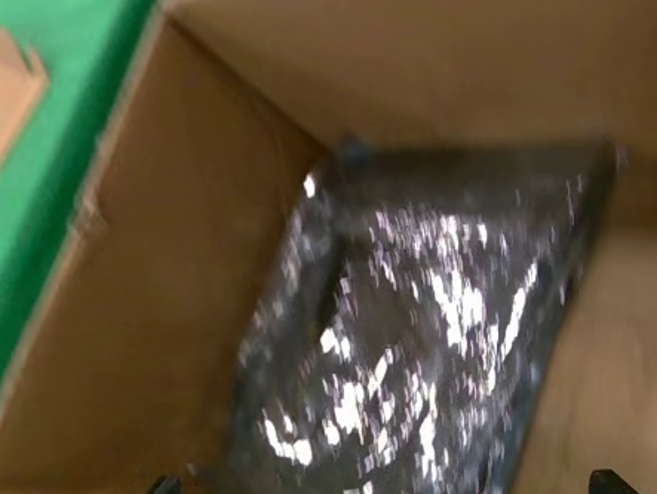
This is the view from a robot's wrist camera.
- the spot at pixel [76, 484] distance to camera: 28.4 cm
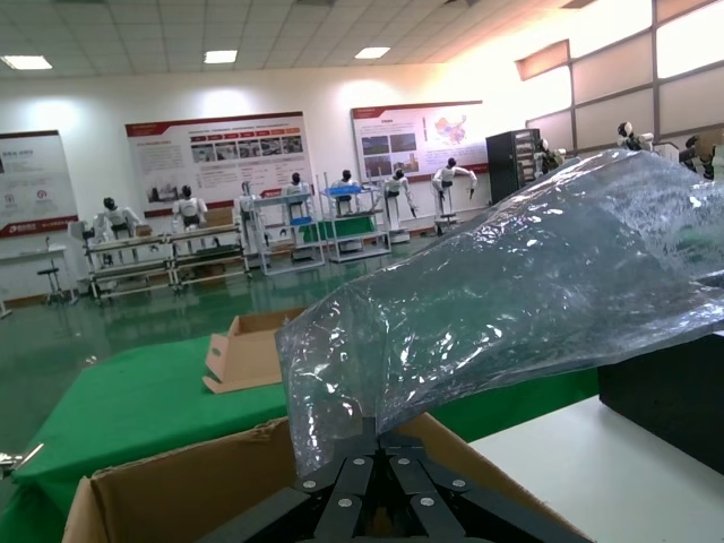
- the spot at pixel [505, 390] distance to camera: 95.8 cm
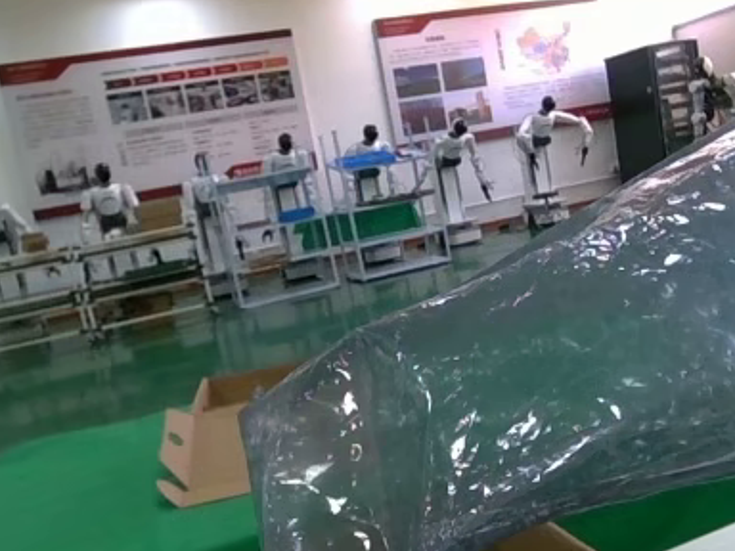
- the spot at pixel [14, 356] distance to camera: 660.4 cm
